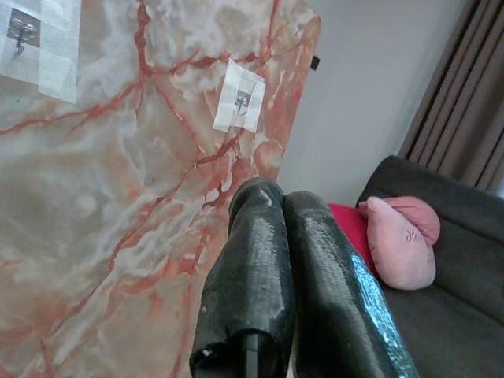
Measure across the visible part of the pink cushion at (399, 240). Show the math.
Physical size ≈ 16.3 cm
Edges: (370, 249), (422, 235)
Apparent size = √((422 - 370)² + (249 - 235)²) = 54 px
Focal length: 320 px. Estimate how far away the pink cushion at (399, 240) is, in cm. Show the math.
Distance = focal length × physical size / apparent size = 320 × 16.3 / 54 = 96.6 cm
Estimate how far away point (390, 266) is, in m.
0.917
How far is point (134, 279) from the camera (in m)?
0.453
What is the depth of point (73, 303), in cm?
39.1
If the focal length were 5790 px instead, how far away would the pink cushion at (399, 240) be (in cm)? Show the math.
Distance = focal length × physical size / apparent size = 5790 × 16.3 / 54 = 1747.7 cm
